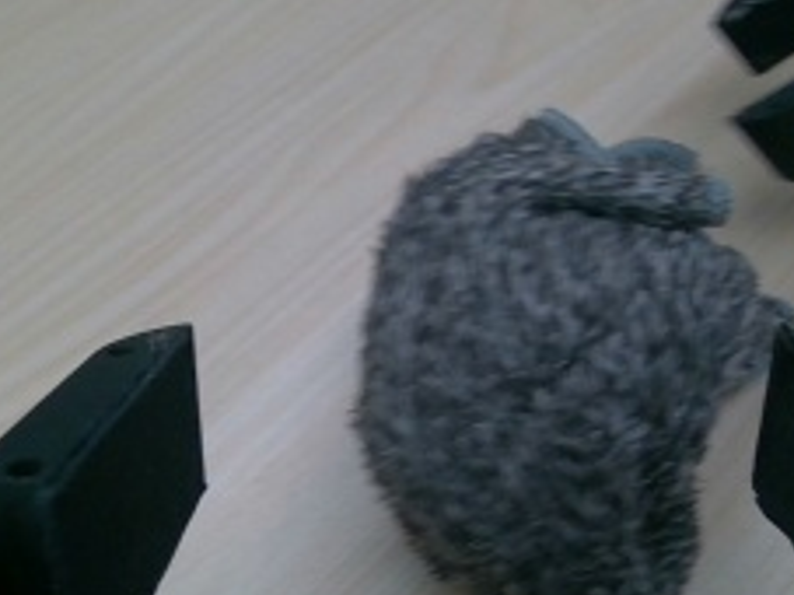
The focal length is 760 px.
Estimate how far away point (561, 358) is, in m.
0.135
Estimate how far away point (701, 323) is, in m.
0.143
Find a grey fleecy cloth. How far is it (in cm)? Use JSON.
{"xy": [568, 323], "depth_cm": 13.7}
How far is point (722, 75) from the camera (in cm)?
25.9
